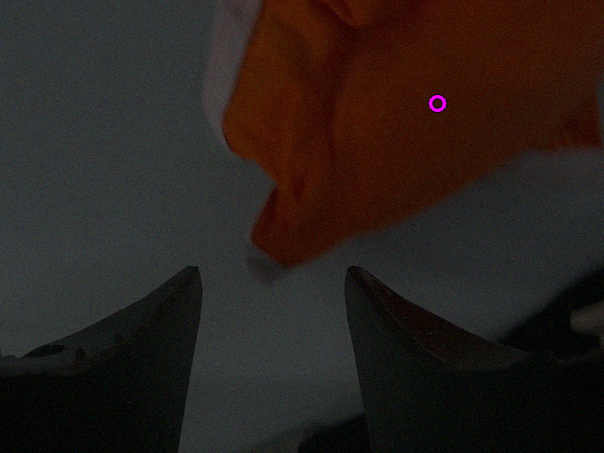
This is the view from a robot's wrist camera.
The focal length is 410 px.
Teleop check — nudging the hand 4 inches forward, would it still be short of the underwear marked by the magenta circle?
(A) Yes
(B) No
(B) No
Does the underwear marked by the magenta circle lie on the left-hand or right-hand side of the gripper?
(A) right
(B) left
(A) right
